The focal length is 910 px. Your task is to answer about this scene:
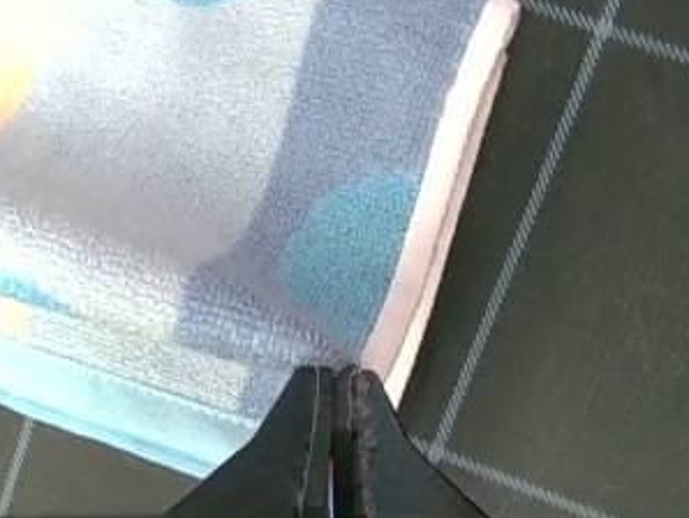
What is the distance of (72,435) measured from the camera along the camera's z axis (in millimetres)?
243

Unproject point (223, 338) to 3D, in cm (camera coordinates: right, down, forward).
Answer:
(-2.3, 1.5, 17.2)

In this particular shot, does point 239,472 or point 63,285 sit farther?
point 63,285

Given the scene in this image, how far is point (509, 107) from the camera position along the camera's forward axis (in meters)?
0.214

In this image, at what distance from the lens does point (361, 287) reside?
18.9 centimetres

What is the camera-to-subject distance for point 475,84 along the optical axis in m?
0.195

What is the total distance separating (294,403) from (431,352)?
102 millimetres

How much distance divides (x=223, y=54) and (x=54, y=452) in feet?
0.389

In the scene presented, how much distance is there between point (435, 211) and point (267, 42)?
0.174 feet

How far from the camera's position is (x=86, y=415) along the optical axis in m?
0.232

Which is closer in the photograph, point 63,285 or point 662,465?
point 63,285

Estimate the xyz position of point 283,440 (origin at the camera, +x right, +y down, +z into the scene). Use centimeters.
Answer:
(-0.7, 2.2, 10.8)

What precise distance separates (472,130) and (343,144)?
0.028 metres

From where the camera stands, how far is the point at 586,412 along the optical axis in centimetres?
21.7

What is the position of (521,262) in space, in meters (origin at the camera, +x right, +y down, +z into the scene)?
(0.042, 0.001, 0.217)

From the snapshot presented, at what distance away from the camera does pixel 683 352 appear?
211mm

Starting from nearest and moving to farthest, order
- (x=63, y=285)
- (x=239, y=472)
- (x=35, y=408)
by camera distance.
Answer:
(x=239, y=472) → (x=63, y=285) → (x=35, y=408)

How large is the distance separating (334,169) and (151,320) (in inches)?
1.99

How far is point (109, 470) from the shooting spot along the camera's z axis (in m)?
0.242

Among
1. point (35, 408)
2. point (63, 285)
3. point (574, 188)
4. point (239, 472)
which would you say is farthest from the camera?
point (35, 408)

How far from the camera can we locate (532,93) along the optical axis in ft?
0.699

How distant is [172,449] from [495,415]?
0.081 metres
